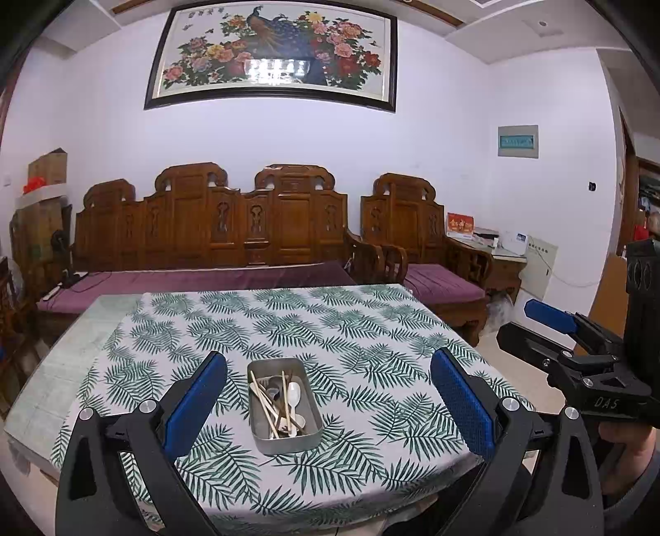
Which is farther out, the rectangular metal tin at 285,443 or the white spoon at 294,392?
the white spoon

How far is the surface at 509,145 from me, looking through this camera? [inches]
about 61.3 in

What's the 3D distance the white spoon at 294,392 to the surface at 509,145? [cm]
about 241.2 cm

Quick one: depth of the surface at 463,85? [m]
about 1.505 m

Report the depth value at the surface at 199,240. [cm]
about 145.2 cm

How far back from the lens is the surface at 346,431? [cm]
about 41.6 cm

